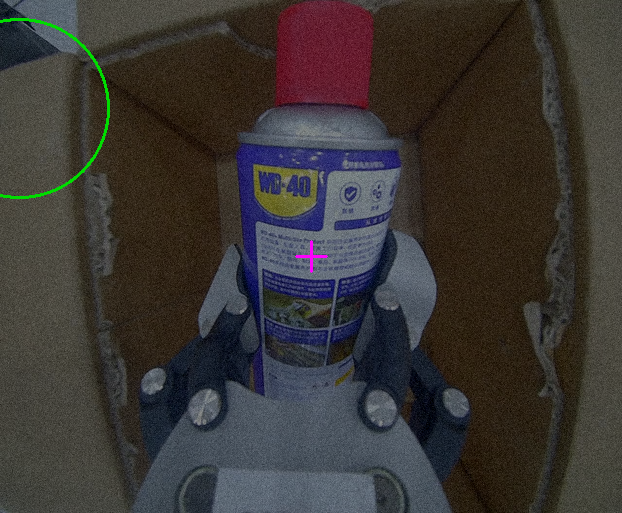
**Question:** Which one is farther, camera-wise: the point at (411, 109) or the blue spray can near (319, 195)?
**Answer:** point at (411, 109)

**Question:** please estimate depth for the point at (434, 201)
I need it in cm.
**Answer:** 20.6

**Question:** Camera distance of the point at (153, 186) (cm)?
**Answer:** 16.3

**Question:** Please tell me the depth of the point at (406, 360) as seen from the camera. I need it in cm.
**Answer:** 6.7

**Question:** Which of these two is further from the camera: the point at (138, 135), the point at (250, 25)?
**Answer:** point at (138, 135)

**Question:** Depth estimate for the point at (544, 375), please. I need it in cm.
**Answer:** 9.7

